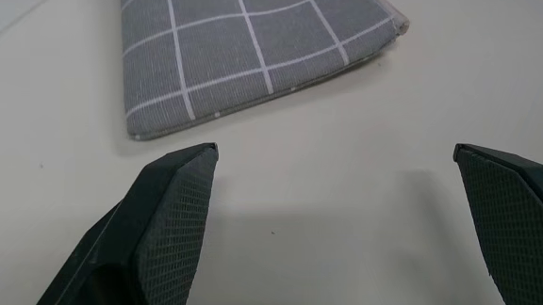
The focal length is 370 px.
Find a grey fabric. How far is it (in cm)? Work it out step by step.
Pixel: (221, 40)
Endpoints: (122, 25), (390, 8)
Size in the image = √((390 − 122)² + (25 − 8)²) = 269 px
Real size ≈ 13.2 cm
Distance from the camera = focal length × real size / size in the image = 370 × 13.2 / 269 = 18.2 cm
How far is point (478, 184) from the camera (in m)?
0.091
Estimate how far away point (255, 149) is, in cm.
14.1
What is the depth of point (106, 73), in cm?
18.7
